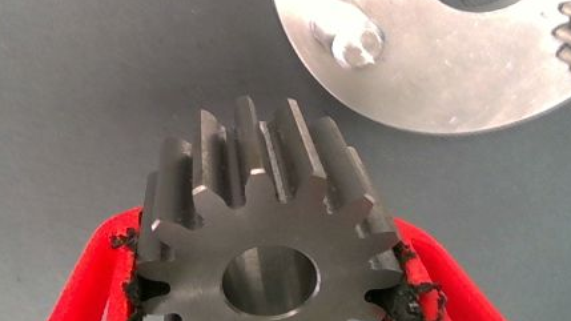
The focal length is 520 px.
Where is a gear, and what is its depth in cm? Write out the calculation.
Position in the image: (269, 236)
Edges: (151, 294), (369, 180)
Span in the image = √((369 - 151)² + (294 - 180)²) = 246 px
Physical span ≈ 3.8 cm
Depth = focal length · physical span / span in the image = 520 · 3.8 / 246 = 8.0 cm
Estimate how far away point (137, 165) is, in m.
0.190
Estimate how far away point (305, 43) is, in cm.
16.7
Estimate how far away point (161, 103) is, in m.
0.179
